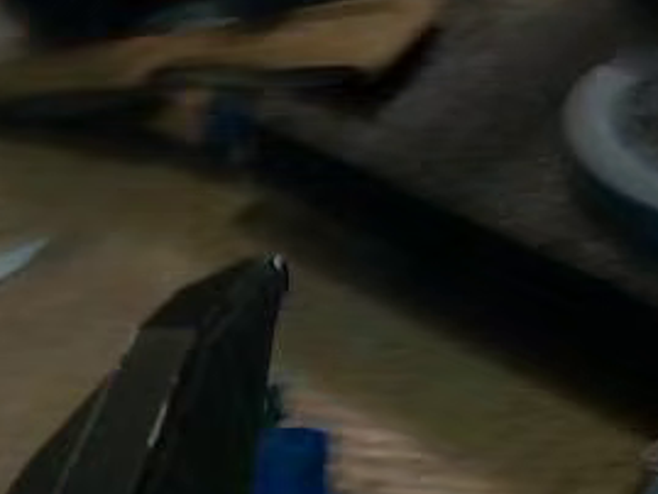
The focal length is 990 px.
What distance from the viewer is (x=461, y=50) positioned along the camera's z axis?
0.28 m

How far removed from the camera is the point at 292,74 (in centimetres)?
26.4

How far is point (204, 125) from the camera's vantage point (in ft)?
1.02

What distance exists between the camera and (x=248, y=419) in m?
0.10

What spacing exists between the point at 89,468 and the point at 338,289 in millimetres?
188

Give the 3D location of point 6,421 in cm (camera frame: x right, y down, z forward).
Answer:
(-6.9, 3.7, 23.6)

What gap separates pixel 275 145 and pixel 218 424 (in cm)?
17.8

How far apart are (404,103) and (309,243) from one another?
4.8cm

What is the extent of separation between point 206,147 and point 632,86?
13.3cm

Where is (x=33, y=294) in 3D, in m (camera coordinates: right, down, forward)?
(-0.073, 0.011, 0.268)

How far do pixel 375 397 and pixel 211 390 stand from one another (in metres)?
0.15

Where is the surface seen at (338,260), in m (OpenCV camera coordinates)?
(0.003, 0.003, 0.273)

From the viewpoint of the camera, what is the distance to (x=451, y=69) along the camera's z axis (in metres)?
0.27

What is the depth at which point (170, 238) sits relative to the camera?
28.3 centimetres

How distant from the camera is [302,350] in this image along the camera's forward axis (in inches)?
9.70

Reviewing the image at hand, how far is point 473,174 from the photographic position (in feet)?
0.76

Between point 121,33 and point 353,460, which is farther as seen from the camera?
point 121,33

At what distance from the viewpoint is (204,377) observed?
8.7cm

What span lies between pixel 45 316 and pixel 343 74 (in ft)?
0.31
